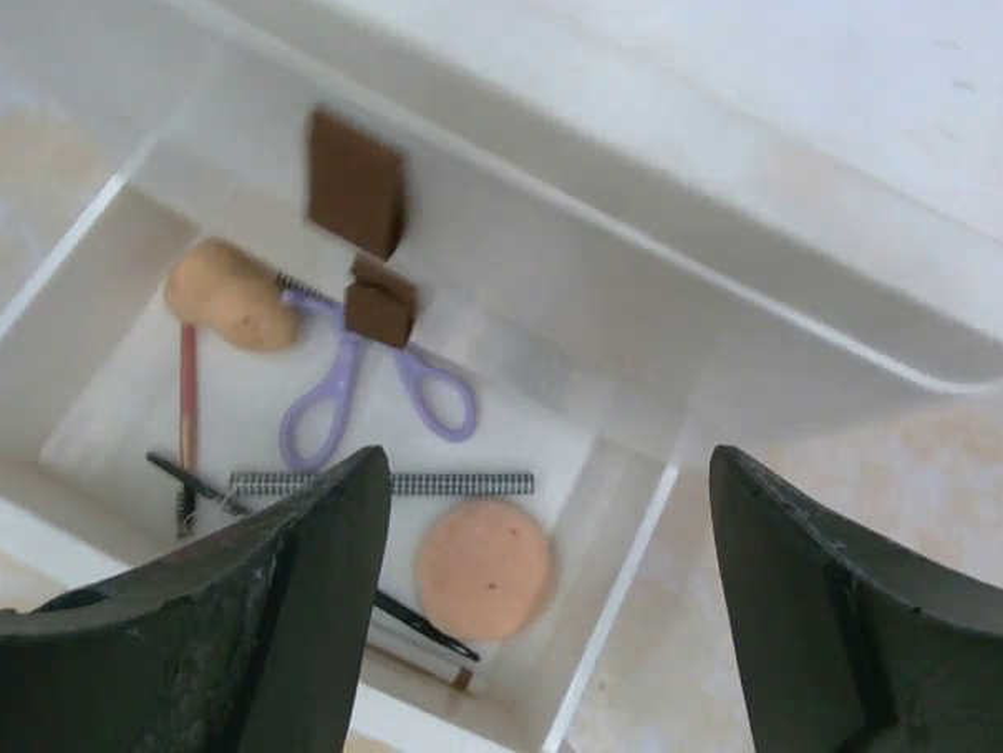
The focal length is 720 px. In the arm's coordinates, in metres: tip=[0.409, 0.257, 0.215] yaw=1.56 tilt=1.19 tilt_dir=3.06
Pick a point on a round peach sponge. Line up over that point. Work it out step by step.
Round peach sponge: pixel (483, 568)
Spot straight below the gripper: (484, 528)
Offset right in the image ≈ -0.001 m
Offset up in the image ≈ -0.017 m
Image right, in the arm's axes = (cos(yaw), sin(yaw)) = (cos(1.56), sin(1.56)) = (0.011, 1.000)
Image up, in the arm's axes = (-sin(yaw), cos(yaw)) = (-1.000, 0.011)
Move = offset right × image right + offset up × image up = -0.001 × (0.011, 1.000) + (-0.017) × (-1.000, 0.011) = (0.017, -0.001) m
Goal = tip + move = (0.409, 0.257) + (0.017, -0.001) = (0.426, 0.256) m
Distance to move = √(0.017² + (-0.001)²) = 0.017 m
Lined up already (within 0.02 m)? 0.017 < 0.02, so yes
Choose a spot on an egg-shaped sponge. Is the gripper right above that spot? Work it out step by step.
Egg-shaped sponge: pixel (227, 294)
Spot straight below the gripper: (484, 528)
Offset right in the image ≈ -0.111 m
Offset up in the image ≈ 0.090 m
Image right, in the arm's axes = (cos(yaw), sin(yaw)) = (cos(1.56), sin(1.56)) = (0.011, 1.000)
Image up, in the arm's axes = (-sin(yaw), cos(yaw)) = (-1.000, 0.011)
Move = offset right × image right + offset up × image up = -0.111 × (0.011, 1.000) + 0.090 × (-1.000, 0.011) = (-0.091, -0.110) m
Goal = tip + move = (0.409, 0.257) + (-0.091, -0.110) = (0.318, 0.147) m
Distance to move = √((-0.091)² + (-0.110)²) = 0.143 m
Lined up (within 0.02 m)? 0.143 ≥ 0.02, so no
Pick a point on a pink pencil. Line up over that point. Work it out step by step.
Pink pencil: pixel (188, 397)
Spot straight below the gripper: (484, 528)
Offset right in the image ≈ -0.131 m
Offset up in the image ≈ 0.054 m
Image right, in the arm's axes = (cos(yaw), sin(yaw)) = (cos(1.56), sin(1.56)) = (0.011, 1.000)
Image up, in the arm's axes = (-sin(yaw), cos(yaw)) = (-1.000, 0.011)
Move = offset right × image right + offset up × image up = -0.131 × (0.011, 1.000) + 0.054 × (-1.000, 0.011) = (-0.055, -0.130) m
Goal = tip + move = (0.409, 0.257) + (-0.055, -0.130) = (0.354, 0.127) m
Distance to move = √((-0.055)² + (-0.130)²) = 0.141 m
Lined up already (within 0.02 m)? 0.141 ≥ 0.02, so no
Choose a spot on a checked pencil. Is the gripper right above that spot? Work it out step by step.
Checked pencil: pixel (413, 483)
Spot straight below the gripper: (484, 528)
Offset right in the image ≈ -0.032 m
Offset up in the image ≈ 0.020 m
Image right, in the arm's axes = (cos(yaw), sin(yaw)) = (cos(1.56), sin(1.56)) = (0.011, 1.000)
Image up, in the arm's axes = (-sin(yaw), cos(yaw)) = (-1.000, 0.011)
Move = offset right × image right + offset up × image up = -0.032 × (0.011, 1.000) + 0.020 × (-1.000, 0.011) = (-0.020, -0.032) m
Goal = tip + move = (0.409, 0.257) + (-0.020, -0.032) = (0.389, 0.225) m
Distance to move = √((-0.020)² + (-0.032)²) = 0.038 m
Lined up (within 0.02 m)? 0.038 ≥ 0.02, so no
